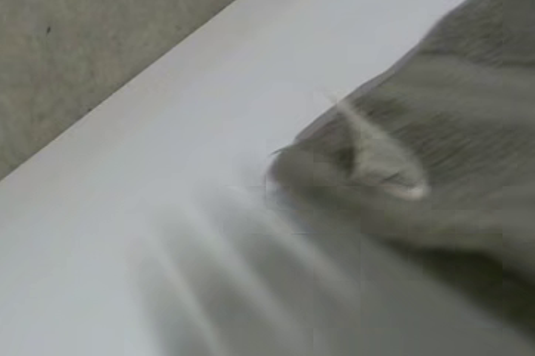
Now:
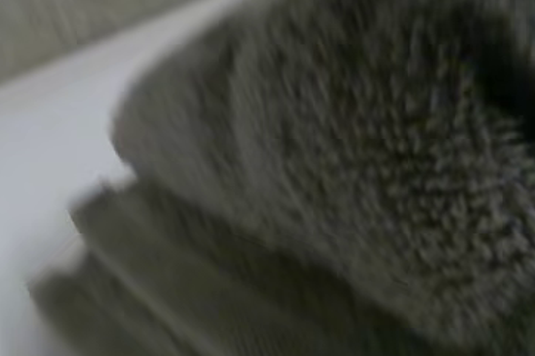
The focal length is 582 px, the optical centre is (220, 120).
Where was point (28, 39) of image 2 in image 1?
out of view
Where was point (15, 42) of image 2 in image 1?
out of view
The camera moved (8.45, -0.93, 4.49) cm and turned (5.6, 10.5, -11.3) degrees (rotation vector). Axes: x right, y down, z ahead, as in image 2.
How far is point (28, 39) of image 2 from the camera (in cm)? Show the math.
In image 1: out of view, so can't triangulate
Depth ≈ 64.1 cm
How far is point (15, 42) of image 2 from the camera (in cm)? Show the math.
In image 1: out of view, so can't triangulate
Depth ≈ 63.5 cm
